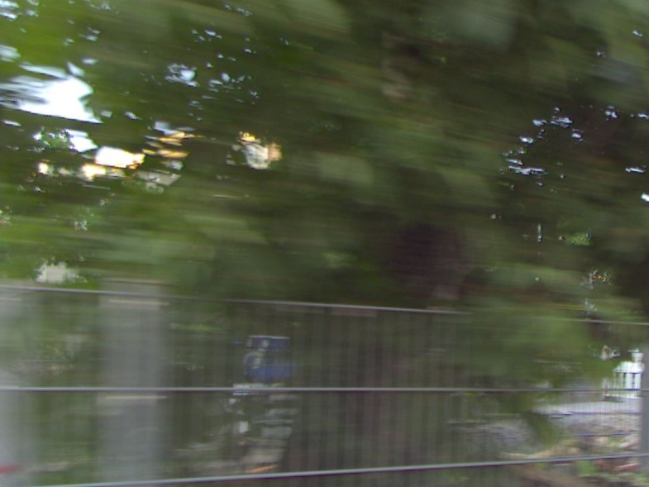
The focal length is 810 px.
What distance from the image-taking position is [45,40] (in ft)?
5.17

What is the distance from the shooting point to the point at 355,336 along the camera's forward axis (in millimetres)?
2229

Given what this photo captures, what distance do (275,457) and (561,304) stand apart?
1265mm

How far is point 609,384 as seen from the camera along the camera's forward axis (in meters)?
2.10

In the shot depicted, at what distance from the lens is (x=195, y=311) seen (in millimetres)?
1975

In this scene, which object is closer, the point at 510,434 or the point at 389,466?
the point at 510,434

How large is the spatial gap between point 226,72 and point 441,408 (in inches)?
41.0

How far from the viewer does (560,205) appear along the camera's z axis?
2.53 meters

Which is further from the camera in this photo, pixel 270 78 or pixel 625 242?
pixel 625 242

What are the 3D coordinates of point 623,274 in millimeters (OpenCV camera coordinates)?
(972, 93, 2593)

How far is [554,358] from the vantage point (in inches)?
79.3

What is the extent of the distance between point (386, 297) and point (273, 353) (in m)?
0.79

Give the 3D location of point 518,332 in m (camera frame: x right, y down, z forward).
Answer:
(0.51, 0.22, 2.09)

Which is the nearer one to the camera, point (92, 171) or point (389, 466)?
point (92, 171)

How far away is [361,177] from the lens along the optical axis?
2423 millimetres

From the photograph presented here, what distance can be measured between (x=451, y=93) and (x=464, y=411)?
0.88 metres

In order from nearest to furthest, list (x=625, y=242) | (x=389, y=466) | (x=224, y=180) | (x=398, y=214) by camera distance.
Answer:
(x=224, y=180), (x=398, y=214), (x=625, y=242), (x=389, y=466)

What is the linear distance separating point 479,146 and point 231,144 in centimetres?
75

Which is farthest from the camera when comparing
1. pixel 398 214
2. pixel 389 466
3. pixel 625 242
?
pixel 389 466

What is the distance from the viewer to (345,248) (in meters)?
2.21

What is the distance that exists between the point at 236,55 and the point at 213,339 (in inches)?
29.6

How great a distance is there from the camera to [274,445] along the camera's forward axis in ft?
9.48

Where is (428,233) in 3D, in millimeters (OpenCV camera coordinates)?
(280, -24, 2181)
